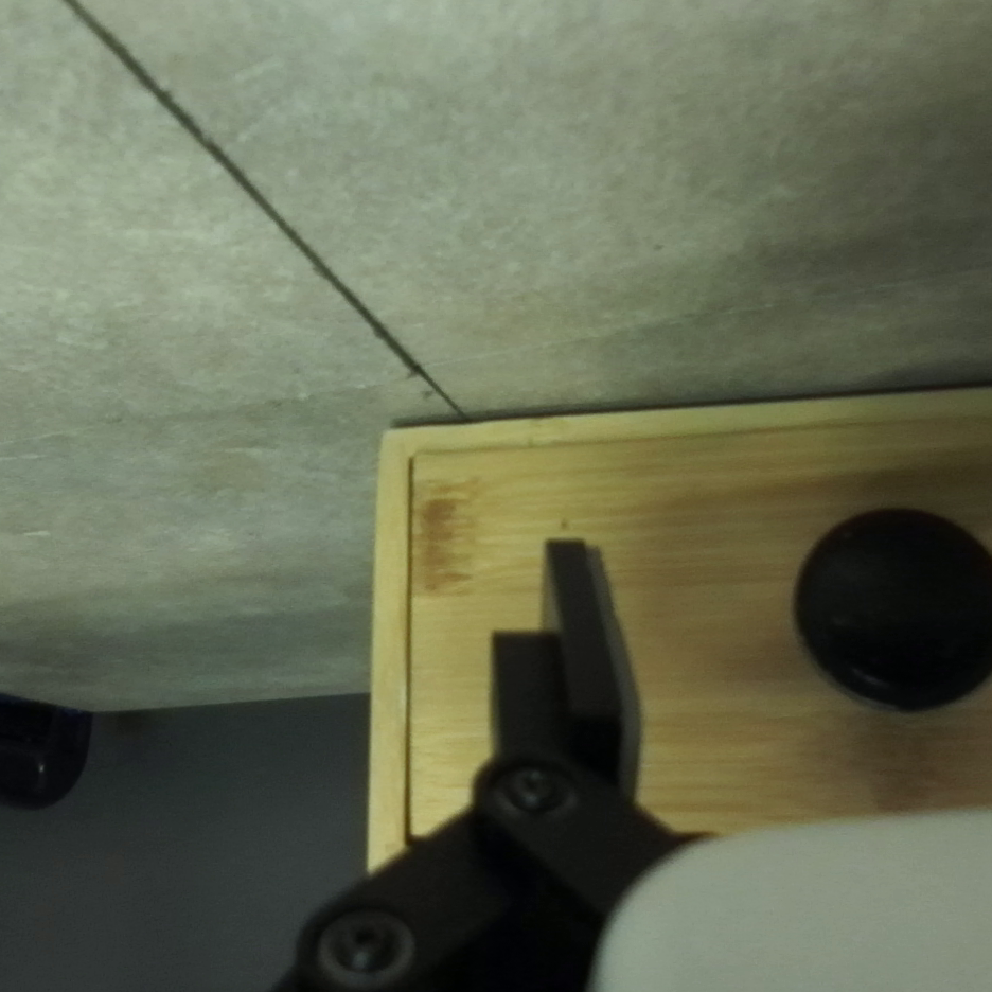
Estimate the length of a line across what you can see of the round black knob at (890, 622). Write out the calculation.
Actual size ≈ 3.0 cm
Opposite edges: (833, 680), (975, 537)
Size in the image = √((975 - 833)² + (680 - 537)²) = 202 px
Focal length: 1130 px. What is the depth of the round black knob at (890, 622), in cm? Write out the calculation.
Depth = focal length × actual size / size in the image = 1130 × 3.0 / 202 = 16.8 cm
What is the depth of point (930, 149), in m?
0.140
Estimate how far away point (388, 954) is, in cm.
9.5
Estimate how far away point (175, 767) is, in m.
0.581
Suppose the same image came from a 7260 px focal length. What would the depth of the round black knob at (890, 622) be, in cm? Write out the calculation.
Depth = focal length × actual size / size in the image = 7260 × 3.0 / 202 = 107.8 cm
